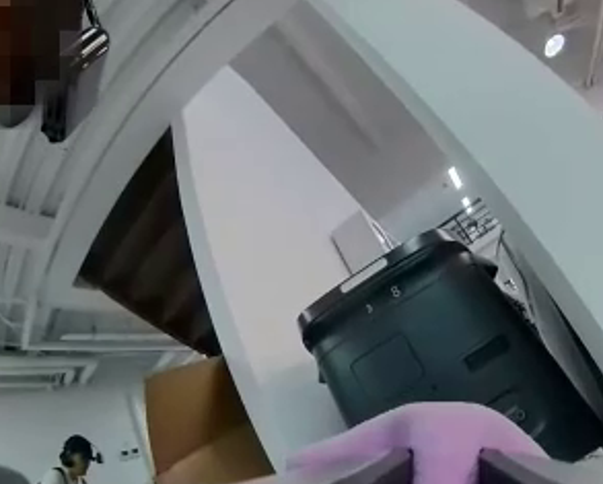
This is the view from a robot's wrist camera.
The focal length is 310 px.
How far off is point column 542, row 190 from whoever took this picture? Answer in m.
0.34

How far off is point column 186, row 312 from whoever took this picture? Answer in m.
2.64

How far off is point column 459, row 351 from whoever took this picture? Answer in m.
0.59

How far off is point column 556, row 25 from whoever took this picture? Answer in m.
3.64

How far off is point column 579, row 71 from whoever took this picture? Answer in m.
4.12

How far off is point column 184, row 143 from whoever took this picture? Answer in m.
1.50

